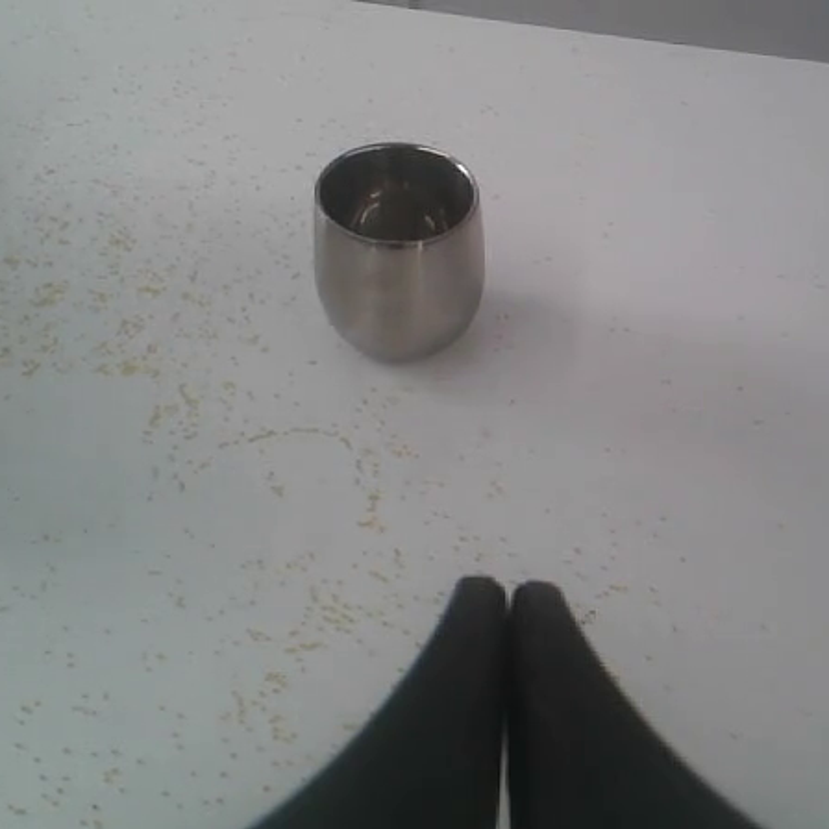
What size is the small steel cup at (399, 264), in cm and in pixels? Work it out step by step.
Real size ≈ 9.3 cm
Opposite edges: (399, 143), (399, 359)
Size in the image = 359 - 143 = 216 px
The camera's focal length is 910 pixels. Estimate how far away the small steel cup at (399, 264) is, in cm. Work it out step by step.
Depth = focal length · real size / size in the image = 910 · 9.3 / 216 = 39.2 cm
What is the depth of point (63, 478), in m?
0.36
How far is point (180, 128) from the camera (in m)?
0.52
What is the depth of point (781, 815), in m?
0.30
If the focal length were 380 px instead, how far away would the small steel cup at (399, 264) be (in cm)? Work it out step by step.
Depth = focal length · real size / size in the image = 380 · 9.3 / 216 = 16.4 cm
